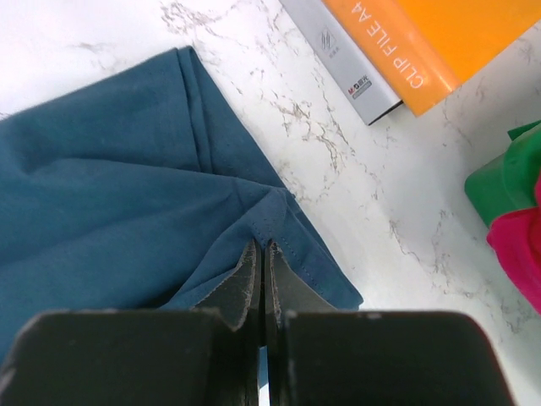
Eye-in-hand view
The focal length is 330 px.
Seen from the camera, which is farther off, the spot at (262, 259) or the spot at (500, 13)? The spot at (500, 13).
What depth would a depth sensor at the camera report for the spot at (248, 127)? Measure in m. About 0.188 meters from the camera.
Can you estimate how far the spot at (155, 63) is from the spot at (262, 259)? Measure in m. Best guess: 0.129 meters.
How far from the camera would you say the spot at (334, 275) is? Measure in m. 0.171 meters or so.
